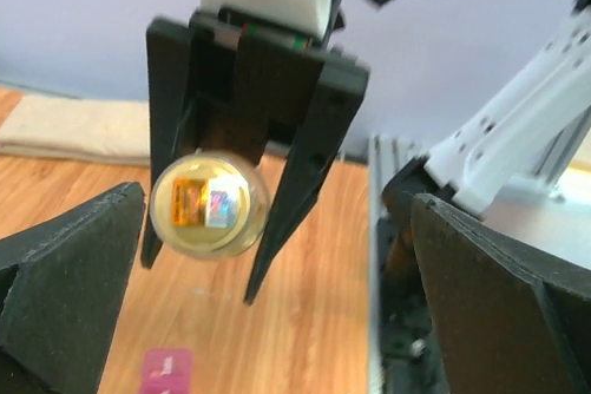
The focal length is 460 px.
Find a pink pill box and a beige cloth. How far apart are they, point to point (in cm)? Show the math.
Pink pill box: at (166, 372), depth ≈ 37.6 cm
Beige cloth: at (53, 127), depth ≈ 62.9 cm
Offset in the image plane ≈ 30.0 cm
Depth offset = 62.9 - 37.6 = 25.3 cm
Distance = √(offset in the image plane² + depth offset²) = √(30.0² + 25.3²) = 39.2 cm
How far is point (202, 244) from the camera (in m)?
0.179
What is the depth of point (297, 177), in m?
0.221
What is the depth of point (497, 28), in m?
0.666
